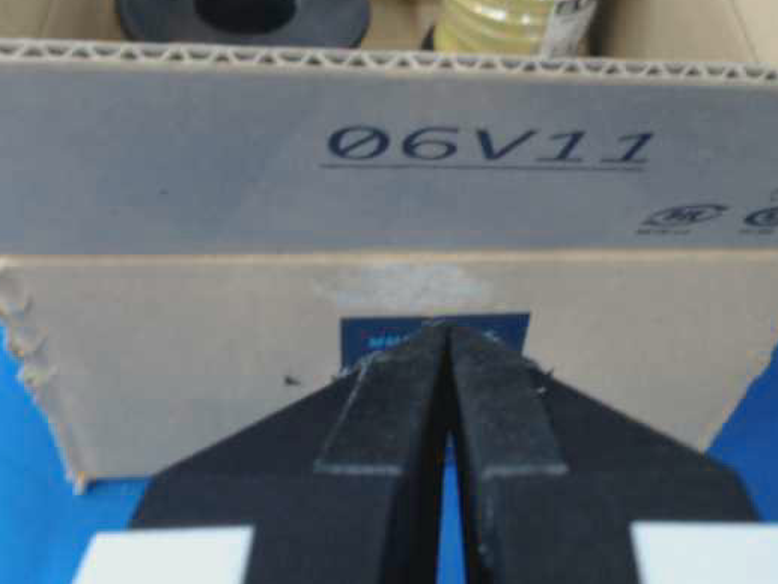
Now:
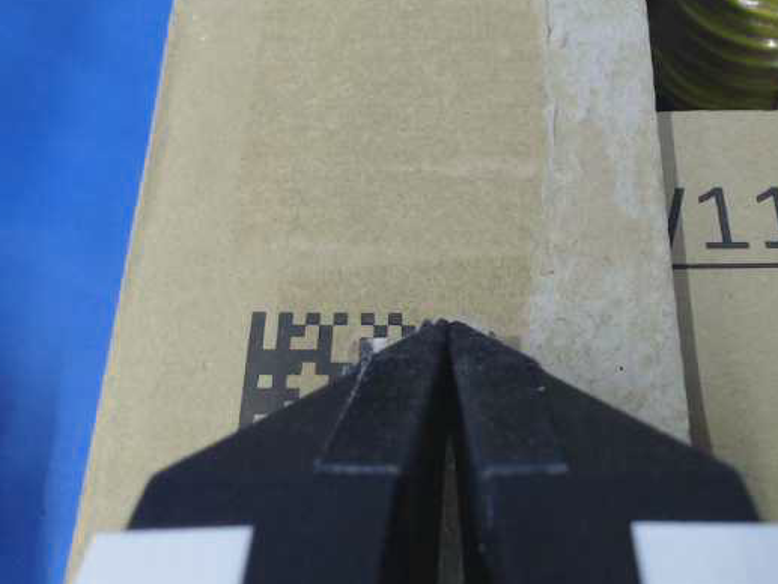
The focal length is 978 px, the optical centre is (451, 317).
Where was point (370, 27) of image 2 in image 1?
out of view
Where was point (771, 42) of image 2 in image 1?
[523, 18]
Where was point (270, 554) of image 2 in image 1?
on the gripper
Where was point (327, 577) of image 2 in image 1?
on the gripper
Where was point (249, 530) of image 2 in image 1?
on the gripper
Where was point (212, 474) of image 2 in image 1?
on the gripper
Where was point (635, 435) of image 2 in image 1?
on the gripper
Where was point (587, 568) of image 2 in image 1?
on the gripper
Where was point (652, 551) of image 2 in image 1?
on the gripper
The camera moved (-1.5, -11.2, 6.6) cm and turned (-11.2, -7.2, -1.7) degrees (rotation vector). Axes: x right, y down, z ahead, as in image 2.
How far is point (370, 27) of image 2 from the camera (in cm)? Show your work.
Same point in image 1: out of view, so can't triangulate
Depth by eye ≈ 20.6 cm
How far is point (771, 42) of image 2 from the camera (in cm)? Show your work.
Same point in image 1: (523, 18)
Lens distortion: small
Corrected for the turn = (523, 18) rotated by (11.2, 7.2, 1.7) degrees = (673, -211)
Disparity in y = -211 − 42 = -253 px
Pixels from centre = -211 − 317 = -528 px
Depth = (focal length × move down − pixels from centre × move ahead) ÷ disparity = (978 × (-11.2) − (-528) × 6.6) ÷ (-253) = (-10953.6 − (-3484.8)) ÷ (-253) = -7468.8 ÷ (-253) = 29.5 cm
